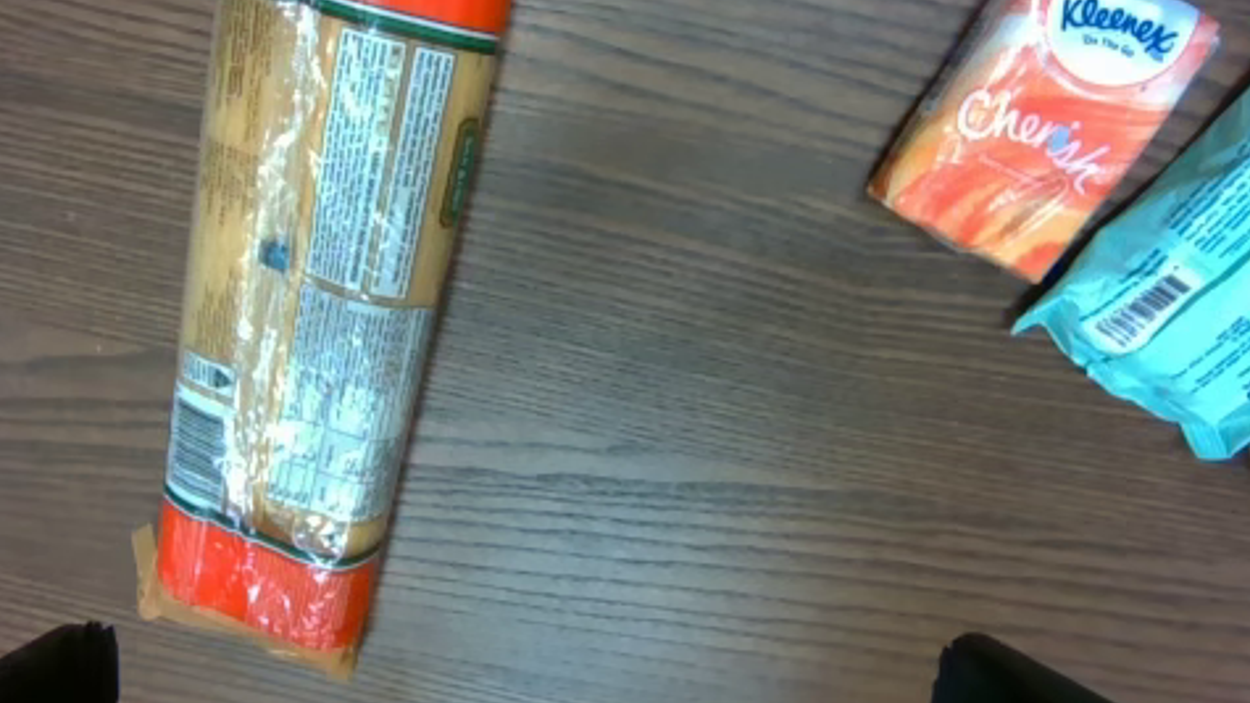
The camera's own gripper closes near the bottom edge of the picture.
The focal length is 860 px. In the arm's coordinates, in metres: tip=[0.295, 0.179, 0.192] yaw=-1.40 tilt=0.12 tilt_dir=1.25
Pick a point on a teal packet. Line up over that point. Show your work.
Teal packet: pixel (1211, 306)
Where the gripper would land: (599, 249)
Offset right in the image ≈ 0.174 m
Offset up in the image ≈ -0.005 m
Image right, in the arm's axes = (cos(yaw), sin(yaw)) = (cos(-1.40), sin(-1.40)) = (0.170, -0.985)
Image up, in the arm's axes = (-sin(yaw), cos(yaw)) = (0.985, 0.170)
Move = offset right · image right + offset up · image up = 0.174 · (0.170, -0.985) + (-0.005) · (0.985, 0.170) = (0.025, -0.172) m
Target = tip + move = (0.295, 0.179) + (0.025, -0.172) = (0.320, 0.007) m
Length of the move = √(0.025² + (-0.172)²) = 0.174 m
Lined up before the move (within 0.02 m)? 0.174 ≥ 0.02, so no
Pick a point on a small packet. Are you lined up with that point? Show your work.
Small packet: pixel (1082, 51)
Where the gripper would land: (599, 249)
Offset right in the image ≈ 0.123 m
Offset up in the image ≈ 0.063 m
Image right, in the arm's axes = (cos(yaw), sin(yaw)) = (cos(-1.40), sin(-1.40)) = (0.170, -0.985)
Image up, in the arm's axes = (-sin(yaw), cos(yaw)) = (0.985, 0.170)
Move = offset right · image right + offset up · image up = 0.123 · (0.170, -0.985) + 0.063 · (0.985, 0.170) = (0.083, -0.110) m
Target = tip + move = (0.295, 0.179) + (0.083, -0.110) = (0.378, 0.069) m
Length of the move = √(0.083² + (-0.110)²) = 0.138 m
Lined up (within 0.02 m)? 0.138 ≥ 0.02, so no
